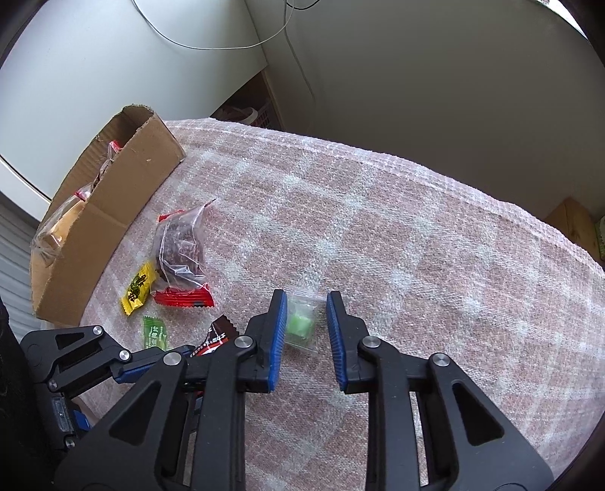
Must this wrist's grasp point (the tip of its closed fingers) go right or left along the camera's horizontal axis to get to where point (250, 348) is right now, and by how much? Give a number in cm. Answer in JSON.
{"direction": "left", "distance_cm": 2.0}

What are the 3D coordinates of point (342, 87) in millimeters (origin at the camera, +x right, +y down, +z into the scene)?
(96, -383, 492)

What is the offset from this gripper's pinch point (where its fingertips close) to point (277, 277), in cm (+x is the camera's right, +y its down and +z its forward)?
(-1.7, -1.3, 1.0)

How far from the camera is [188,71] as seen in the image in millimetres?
353

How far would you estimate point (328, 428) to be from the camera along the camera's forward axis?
0.317ft

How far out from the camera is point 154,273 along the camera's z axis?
15.3 centimetres

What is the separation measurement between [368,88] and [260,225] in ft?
1.635

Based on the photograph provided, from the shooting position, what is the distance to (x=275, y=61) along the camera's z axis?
1.654 ft

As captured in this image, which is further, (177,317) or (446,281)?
(177,317)

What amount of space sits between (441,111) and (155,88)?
0.604 meters

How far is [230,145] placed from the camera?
0.199 m

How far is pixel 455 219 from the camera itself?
12.9cm

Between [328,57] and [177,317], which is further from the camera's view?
[328,57]

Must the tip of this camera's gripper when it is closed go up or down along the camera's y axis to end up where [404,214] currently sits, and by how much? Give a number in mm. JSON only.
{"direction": "up", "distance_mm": 52}

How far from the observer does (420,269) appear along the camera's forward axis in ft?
0.403

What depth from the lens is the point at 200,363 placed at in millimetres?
69

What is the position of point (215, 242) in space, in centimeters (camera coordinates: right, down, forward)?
(-6.3, 0.3, 15.9)

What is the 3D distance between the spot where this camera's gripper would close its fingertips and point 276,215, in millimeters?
62

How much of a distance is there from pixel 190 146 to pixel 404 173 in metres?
0.210

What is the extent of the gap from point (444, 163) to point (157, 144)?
0.628m

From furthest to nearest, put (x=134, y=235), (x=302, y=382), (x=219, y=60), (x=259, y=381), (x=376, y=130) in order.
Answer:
1. (x=376, y=130)
2. (x=219, y=60)
3. (x=134, y=235)
4. (x=302, y=382)
5. (x=259, y=381)

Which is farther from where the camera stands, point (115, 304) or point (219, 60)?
point (219, 60)

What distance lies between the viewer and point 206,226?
16.6 cm

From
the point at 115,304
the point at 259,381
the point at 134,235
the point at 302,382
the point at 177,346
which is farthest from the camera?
the point at 134,235

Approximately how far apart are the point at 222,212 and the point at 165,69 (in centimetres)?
40.2

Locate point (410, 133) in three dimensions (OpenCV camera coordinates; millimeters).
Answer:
(272, -268, 508)

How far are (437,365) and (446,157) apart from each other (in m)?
0.603
